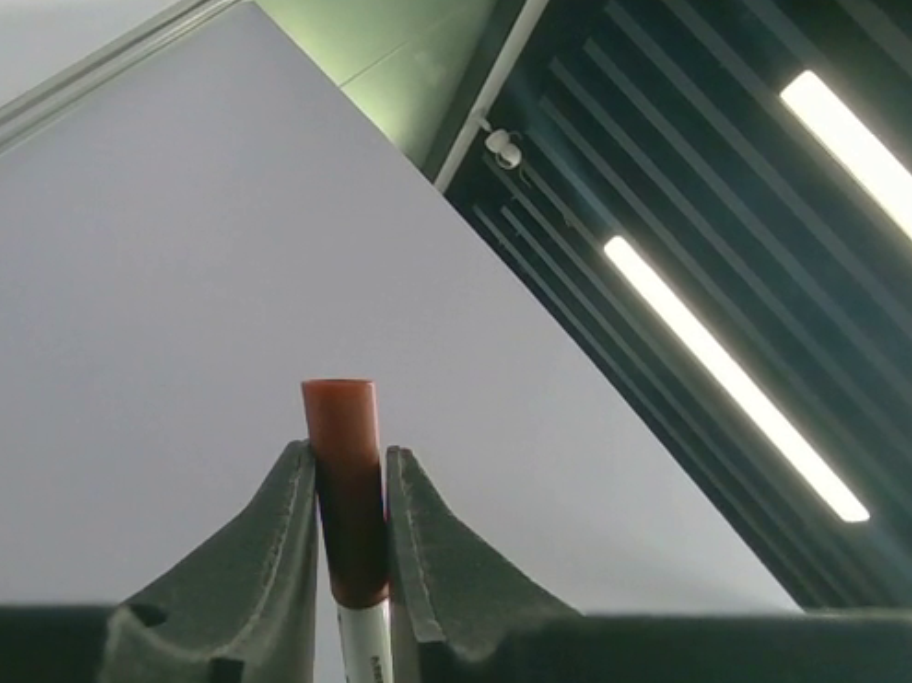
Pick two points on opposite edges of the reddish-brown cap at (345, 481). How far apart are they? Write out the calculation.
Real span ~ 4.2 cm
Opposite edges: (337, 379), (356, 609)
Span in pixels = sqrt((356 - 337)**2 + (609 - 379)**2) = 231 px
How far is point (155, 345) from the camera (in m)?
0.881
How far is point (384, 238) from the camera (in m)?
0.949
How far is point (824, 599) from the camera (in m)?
2.855
